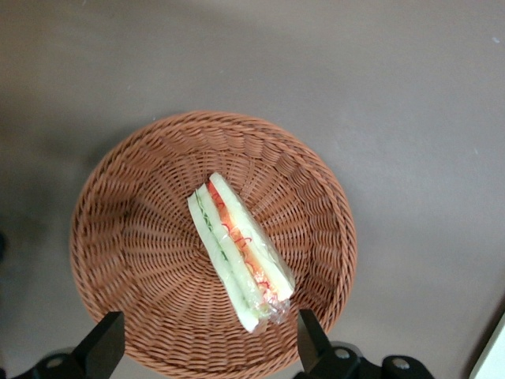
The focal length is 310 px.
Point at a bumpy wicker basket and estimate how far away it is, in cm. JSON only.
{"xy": [127, 245], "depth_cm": 34.9}
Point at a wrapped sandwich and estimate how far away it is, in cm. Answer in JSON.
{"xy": [238, 249], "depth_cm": 26.8}
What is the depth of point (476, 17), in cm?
32.6
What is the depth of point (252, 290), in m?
0.248
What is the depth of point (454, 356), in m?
0.395
